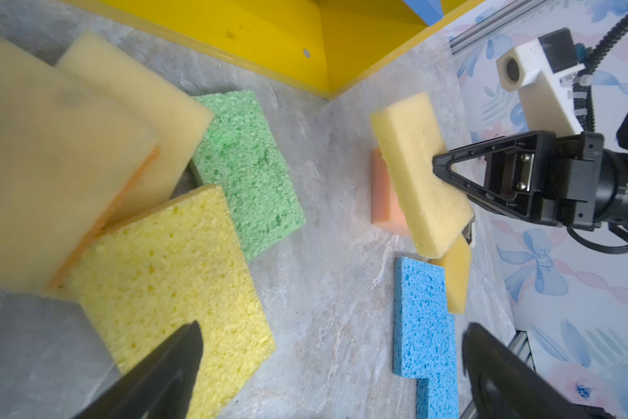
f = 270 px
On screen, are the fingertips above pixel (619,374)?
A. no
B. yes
B

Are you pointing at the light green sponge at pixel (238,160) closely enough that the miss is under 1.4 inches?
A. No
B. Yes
A

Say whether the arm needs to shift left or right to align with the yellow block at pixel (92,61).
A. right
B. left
B

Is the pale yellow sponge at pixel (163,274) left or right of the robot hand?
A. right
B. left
B

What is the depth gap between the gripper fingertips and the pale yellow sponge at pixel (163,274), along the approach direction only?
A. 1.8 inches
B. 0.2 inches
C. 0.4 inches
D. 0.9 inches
A

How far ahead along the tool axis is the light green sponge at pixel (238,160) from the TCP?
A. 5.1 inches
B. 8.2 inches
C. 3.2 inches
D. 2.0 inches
A

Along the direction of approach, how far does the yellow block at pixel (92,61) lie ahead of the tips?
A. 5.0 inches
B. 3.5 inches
B

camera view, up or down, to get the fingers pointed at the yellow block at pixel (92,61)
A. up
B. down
A

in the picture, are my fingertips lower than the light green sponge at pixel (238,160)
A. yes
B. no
A

